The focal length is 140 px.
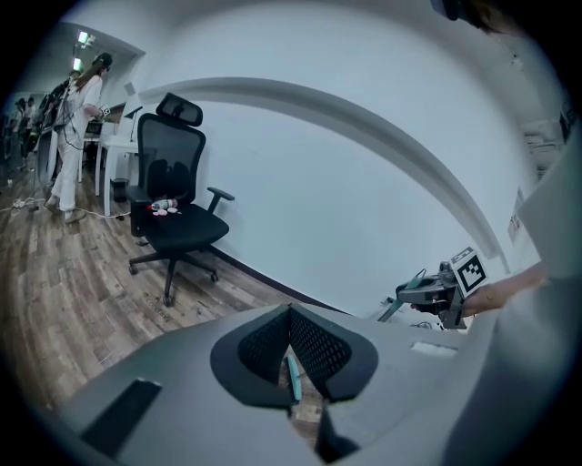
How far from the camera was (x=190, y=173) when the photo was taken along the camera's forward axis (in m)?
0.856

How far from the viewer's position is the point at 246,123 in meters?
0.855

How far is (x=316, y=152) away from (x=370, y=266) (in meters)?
0.936

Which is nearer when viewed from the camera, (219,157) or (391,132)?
(391,132)

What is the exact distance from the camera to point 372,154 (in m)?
0.763

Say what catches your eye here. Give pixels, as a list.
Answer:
- thin teal strip (293, 375)

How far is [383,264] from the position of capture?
3.157ft

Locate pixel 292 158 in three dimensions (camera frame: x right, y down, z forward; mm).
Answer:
(18, -524, 882)

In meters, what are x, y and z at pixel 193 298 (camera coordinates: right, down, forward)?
(-0.648, 0.433, 0.768)

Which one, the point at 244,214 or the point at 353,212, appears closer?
the point at 353,212

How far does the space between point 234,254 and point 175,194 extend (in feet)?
2.284

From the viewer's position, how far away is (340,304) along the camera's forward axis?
3.782 ft

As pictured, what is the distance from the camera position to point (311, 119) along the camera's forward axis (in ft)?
2.541

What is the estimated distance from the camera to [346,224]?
938 mm

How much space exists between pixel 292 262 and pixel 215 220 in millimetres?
671

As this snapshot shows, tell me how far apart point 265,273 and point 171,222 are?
2.742ft

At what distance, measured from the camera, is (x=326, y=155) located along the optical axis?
829mm

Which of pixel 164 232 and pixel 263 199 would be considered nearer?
pixel 164 232
